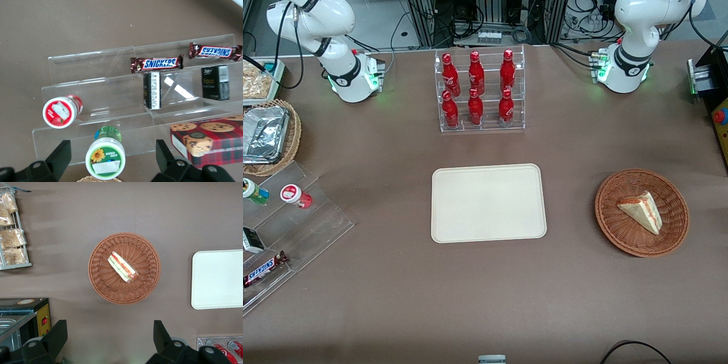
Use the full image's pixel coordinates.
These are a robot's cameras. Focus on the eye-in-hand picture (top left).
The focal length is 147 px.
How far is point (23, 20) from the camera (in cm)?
39.9
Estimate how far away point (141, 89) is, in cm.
42.7
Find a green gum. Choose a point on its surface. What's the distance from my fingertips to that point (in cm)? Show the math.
Where the fingertips would meet: pixel (114, 141), depth ≈ 15.5 cm
Green gum: pixel (105, 157), depth ≈ 19.6 cm
Forward = object depth − fingertip depth = 19.6 − 15.5 = 4.1 cm
Right of the fingertips ≈ -1.4 cm
Down from the fingertips ≈ 3.6 cm
Distance = √(forward² + right² + down²) = √(4.1² + (-1.4)² + 3.6²) = 5.6 cm
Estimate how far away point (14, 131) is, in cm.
41.2
